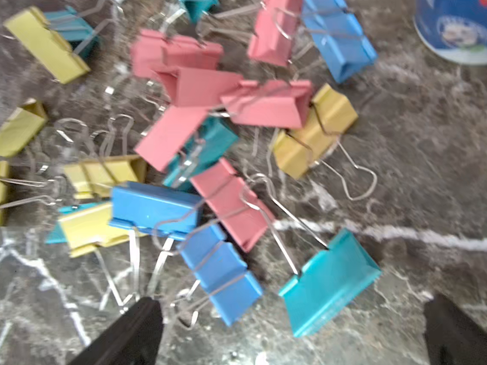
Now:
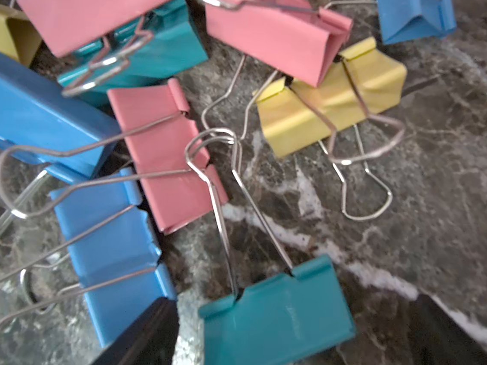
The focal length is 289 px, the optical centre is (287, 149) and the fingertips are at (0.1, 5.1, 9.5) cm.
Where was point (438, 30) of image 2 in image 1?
[366, 61]
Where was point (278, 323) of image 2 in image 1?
[326, 280]
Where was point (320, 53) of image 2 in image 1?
[295, 110]
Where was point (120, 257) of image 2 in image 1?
[224, 272]
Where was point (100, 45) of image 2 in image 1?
[178, 156]
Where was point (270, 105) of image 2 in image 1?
[279, 150]
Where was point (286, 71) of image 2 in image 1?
[282, 126]
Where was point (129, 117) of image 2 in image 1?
[205, 189]
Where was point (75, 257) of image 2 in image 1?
[200, 278]
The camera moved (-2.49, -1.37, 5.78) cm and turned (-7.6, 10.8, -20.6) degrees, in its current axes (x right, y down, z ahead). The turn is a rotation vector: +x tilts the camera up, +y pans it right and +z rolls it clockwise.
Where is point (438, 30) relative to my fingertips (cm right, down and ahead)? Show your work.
Match in image 1: (366, 61)
Lens distortion: small
With the camera's turn undone = (366, 61) rotated by (7.6, -10.8, 20.6) degrees = (345, 47)
Parallax in x = 345 - 438 = -93 px
Pixels from centre = 345 - 287 = 58 px
Depth = (focal length · move right - pixels from centre · move ahead) / parallax = (289 · (-2.49) - 58 · 5.78) / (-93) = (-719.61 - 335.24) / (-93) = -1054.85 / (-93) = 11.3 cm
Right of the camera ≈ 5.9 cm
Down from the camera ≈ -4.4 cm
Offset = (right, down, depth) - fingertips = (5.9, -4.4, 11.3) - (0.1, 5.1, 9.5) = (5.8, -9.5, 1.8) cm
Between the fingers? no
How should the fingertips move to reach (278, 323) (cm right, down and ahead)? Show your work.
Match in image 1: (326, 280)
Lens distortion: small
With the camera's turn undone = (326, 280) rotated by (7.6, -10.8, 20.6) degrees = (232, 233)
Parallax in y = 233 - 323 = -90 px
Pixels from centre = 233 - 149 = 84 px
Depth = (focal length · move down - pixels from centre · move ahead) / parallax = (289 · (-1.37) - 84 · 5.78) / (-90) = (-395.93 - 485.52) / (-90) = -881.45 / (-90) = 9.8 cm
Right of the camera ≈ -0.3 cm
Down from the camera ≈ 5.5 cm
Offset = (right, down, depth) - fingertips = (-0.3, 5.5, 9.8) - (0.1, 5.1, 9.5) = (-0.4, 0.4, 0.3) cm
Between the fingers? yes
